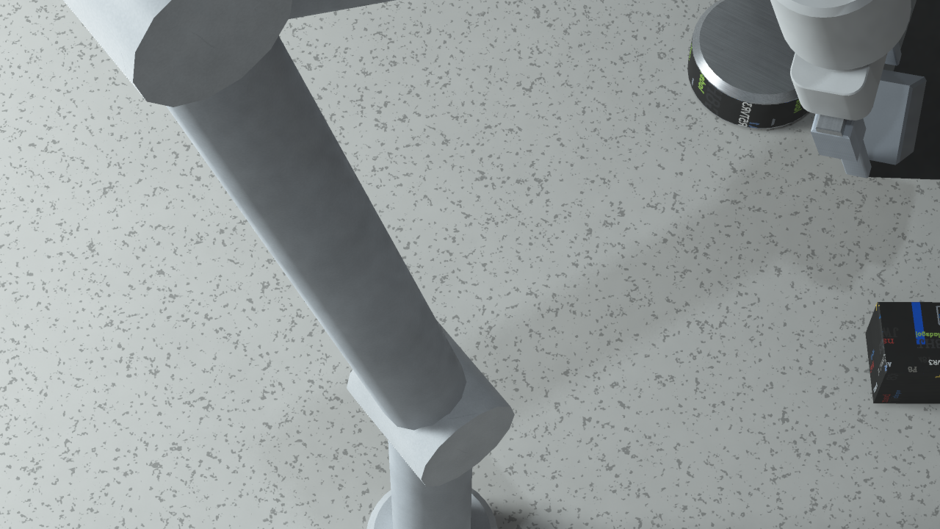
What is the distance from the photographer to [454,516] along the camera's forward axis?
101.1cm

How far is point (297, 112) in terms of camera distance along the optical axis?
644 mm

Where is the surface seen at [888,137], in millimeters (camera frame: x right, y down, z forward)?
(209, -64, 1016)

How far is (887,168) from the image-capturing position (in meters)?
1.22

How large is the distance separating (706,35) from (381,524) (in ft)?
1.23

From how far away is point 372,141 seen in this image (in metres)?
1.24

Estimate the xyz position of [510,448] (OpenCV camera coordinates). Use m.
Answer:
(0.022, 0.103, 1.137)

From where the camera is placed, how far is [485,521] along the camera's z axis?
1.08m

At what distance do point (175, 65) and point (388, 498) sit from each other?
552 mm

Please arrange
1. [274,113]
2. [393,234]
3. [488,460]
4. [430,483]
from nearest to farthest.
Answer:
1. [274,113]
2. [430,483]
3. [488,460]
4. [393,234]

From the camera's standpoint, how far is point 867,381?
45.69 inches

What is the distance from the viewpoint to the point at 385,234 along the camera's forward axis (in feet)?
2.52

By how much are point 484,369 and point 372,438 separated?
7.7 cm

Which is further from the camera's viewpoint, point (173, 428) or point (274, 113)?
point (173, 428)

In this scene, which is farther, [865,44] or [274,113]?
[865,44]

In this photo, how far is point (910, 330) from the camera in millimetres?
1133

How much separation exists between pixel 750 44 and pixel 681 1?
0.08m
